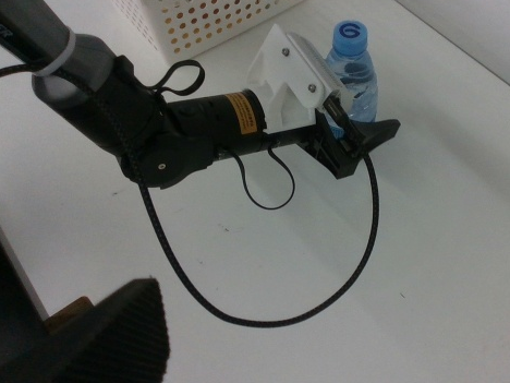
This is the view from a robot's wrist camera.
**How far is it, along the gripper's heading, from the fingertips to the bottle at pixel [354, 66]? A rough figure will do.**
Approximately 0.38 m.

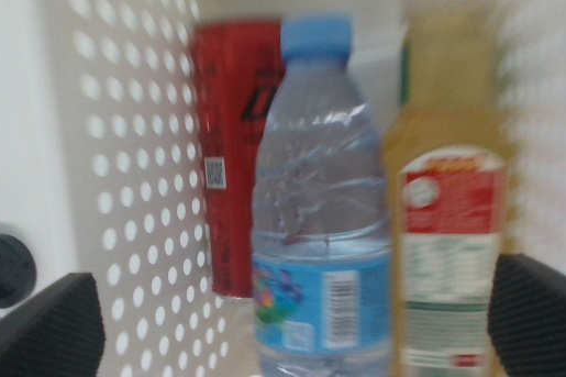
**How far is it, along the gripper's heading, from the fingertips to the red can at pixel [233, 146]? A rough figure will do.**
Approximately 0.15 m.

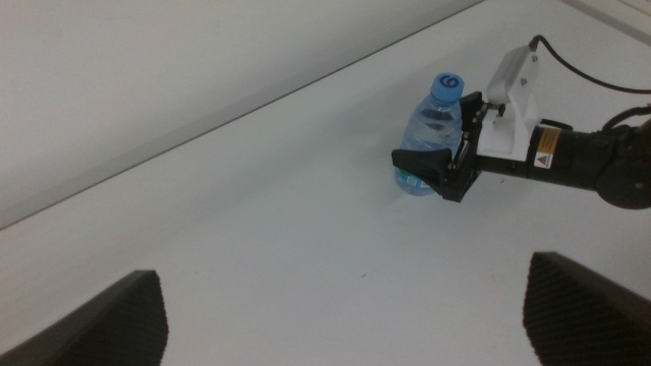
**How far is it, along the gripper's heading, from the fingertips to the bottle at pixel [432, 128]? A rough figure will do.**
Approximately 0.38 m.

